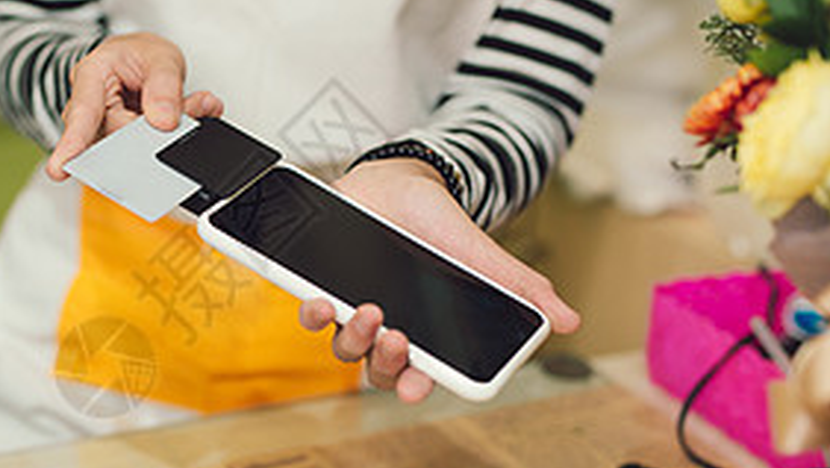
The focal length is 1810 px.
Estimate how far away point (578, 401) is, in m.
1.012
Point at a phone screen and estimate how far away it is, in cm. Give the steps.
Position in the image: (381, 272)
Opposite edges: (236, 195), (519, 348)
Size in the image = sqrt((519 - 236)**2 + (348 - 195)**2) = 322 px
True size ~ 14.2 cm
Distance from the camera = focal length * true size / size in the image = 1810 * 14.2 / 322 = 79.8 cm
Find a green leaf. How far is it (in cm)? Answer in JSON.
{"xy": [790, 1], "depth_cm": 65.6}
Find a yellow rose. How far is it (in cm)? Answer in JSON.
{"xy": [799, 133], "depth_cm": 63.4}
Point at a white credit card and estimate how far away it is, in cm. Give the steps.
Position in the image: (136, 169)
Opposite edges: (63, 166), (198, 186)
Size in the image = sqrt((198 - 63)**2 + (186 - 166)**2) = 136 px
True size ~ 6.2 cm
Distance from the camera = focal length * true size / size in the image = 1810 * 6.2 / 136 = 82.5 cm
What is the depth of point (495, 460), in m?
0.944
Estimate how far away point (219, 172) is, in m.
0.830
